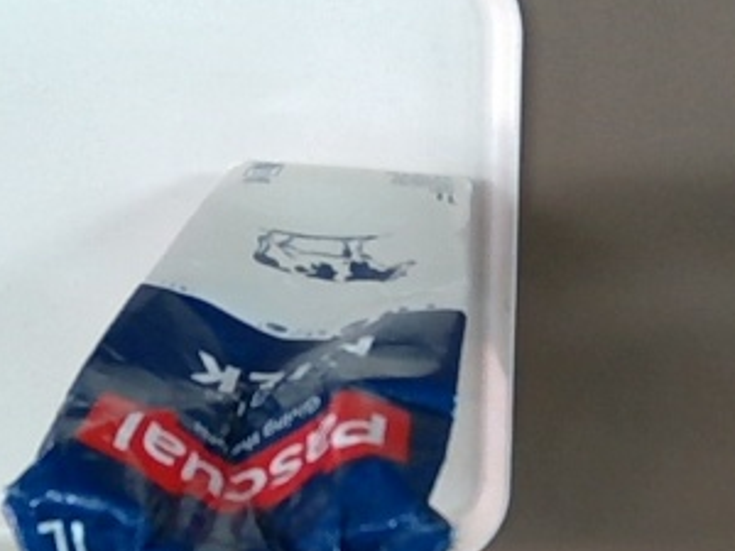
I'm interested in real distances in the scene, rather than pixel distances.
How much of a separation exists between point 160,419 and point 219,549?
0.074ft

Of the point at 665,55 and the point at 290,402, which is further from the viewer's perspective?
the point at 665,55

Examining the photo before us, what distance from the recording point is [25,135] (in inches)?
12.45

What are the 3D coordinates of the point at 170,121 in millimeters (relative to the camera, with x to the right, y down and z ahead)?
(-66, -51, 313)

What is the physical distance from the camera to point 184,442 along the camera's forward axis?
0.400ft

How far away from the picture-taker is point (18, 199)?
1.055ft

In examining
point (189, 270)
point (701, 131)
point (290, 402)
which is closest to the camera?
point (290, 402)

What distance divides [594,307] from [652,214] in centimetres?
3.6

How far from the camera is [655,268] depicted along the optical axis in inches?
12.75

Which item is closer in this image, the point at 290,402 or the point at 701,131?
the point at 290,402

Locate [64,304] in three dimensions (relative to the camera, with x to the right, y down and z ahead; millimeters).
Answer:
(-108, 10, 331)

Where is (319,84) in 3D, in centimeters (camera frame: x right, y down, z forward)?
(-1.6, -6.1, 30.7)

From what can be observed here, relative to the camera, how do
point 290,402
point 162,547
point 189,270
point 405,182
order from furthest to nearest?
point 405,182 → point 189,270 → point 290,402 → point 162,547

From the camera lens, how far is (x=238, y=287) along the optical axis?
0.18 metres

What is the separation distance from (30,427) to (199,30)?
158mm

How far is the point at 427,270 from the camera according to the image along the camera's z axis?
0.20 meters

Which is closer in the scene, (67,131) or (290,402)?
(290,402)

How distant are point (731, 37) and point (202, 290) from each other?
0.21 metres

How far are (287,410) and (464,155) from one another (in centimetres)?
19.4

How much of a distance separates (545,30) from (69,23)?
6.04 inches

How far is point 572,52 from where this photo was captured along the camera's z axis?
0.31 m

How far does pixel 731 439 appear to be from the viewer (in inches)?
13.31

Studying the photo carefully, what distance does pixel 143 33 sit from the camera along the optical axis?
12.03 inches
